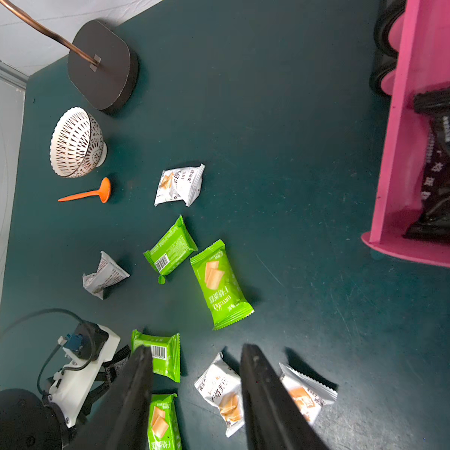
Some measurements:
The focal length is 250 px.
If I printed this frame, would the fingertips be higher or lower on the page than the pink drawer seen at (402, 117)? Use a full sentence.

In the frame, the fingertips appear lower than the pink drawer seen at (402, 117).

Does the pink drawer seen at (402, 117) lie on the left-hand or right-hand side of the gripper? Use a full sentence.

To bring the tool in line with the pink drawer seen at (402, 117), nudge it right.

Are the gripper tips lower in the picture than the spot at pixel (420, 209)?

Yes.

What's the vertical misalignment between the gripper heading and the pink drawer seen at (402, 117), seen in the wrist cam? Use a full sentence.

Measured in the wrist cam image, the pink drawer seen at (402, 117)'s vertical distance from the end effector's aim line is 7.3 cm up.

